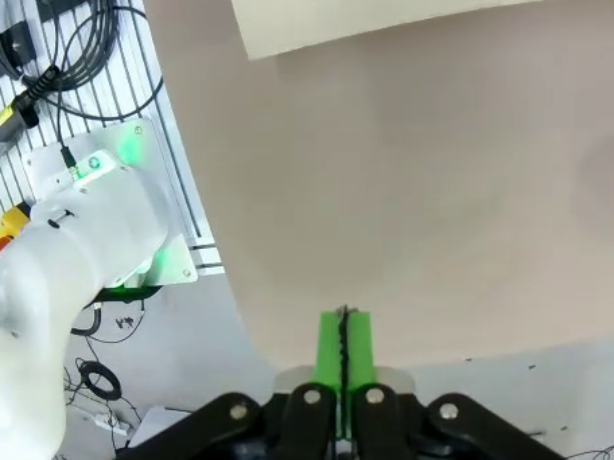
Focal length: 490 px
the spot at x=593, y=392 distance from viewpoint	154.6 cm
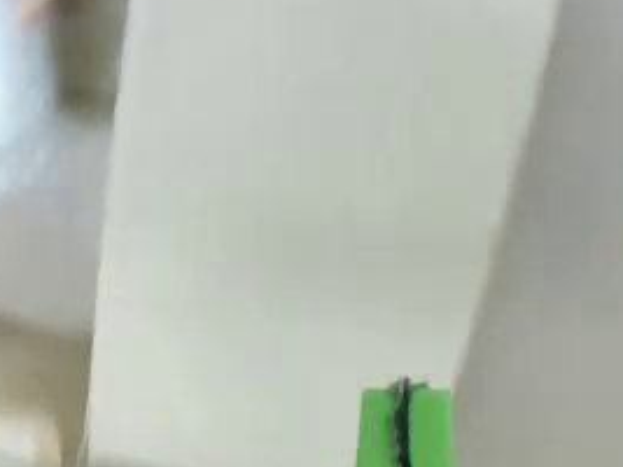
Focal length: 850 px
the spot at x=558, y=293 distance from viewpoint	37.0 cm
